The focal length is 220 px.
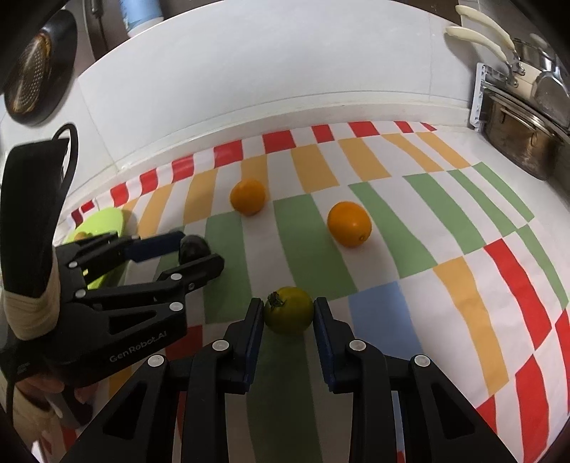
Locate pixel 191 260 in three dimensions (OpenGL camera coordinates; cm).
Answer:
(-7.5, -1.2, -15.7)

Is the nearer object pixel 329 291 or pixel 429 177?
pixel 329 291

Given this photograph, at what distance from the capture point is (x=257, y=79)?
243 millimetres

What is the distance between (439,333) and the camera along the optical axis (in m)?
0.108

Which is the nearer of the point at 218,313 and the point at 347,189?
the point at 218,313

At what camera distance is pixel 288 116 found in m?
0.281

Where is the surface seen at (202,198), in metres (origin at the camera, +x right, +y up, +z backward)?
(-0.100, 0.054, -0.238)

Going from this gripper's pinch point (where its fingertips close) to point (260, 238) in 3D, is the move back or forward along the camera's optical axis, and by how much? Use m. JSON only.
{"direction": "forward", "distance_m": 0.054}

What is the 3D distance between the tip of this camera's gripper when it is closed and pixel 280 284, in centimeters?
2.6

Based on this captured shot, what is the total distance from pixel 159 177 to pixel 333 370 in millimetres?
343

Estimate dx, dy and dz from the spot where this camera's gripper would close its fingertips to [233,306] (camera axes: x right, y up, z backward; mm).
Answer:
(-39, -7, -16)

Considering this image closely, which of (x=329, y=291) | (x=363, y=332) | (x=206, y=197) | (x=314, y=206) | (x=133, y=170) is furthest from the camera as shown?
(x=133, y=170)

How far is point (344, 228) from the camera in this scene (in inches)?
5.99

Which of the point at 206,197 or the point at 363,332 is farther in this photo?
the point at 206,197

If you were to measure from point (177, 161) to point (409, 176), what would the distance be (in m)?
0.318

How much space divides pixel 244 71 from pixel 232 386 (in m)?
0.336

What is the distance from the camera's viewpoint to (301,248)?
6.68 inches

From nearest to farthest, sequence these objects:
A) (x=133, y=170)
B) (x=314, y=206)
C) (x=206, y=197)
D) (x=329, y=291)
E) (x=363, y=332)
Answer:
(x=363, y=332)
(x=329, y=291)
(x=314, y=206)
(x=206, y=197)
(x=133, y=170)

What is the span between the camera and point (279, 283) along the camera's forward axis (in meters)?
0.153

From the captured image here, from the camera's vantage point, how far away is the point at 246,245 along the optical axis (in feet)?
0.592

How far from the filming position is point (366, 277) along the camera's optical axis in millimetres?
144

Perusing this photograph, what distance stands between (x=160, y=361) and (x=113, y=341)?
0.082 feet

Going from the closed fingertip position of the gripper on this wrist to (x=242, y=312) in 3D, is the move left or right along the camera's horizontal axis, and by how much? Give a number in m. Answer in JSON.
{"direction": "left", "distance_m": 0.032}

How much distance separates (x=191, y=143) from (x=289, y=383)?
321 millimetres

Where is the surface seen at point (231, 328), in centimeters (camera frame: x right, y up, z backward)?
(-2.5, -3.7, -9.0)

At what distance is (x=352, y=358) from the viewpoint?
70 millimetres

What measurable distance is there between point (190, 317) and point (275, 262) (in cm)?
7.8
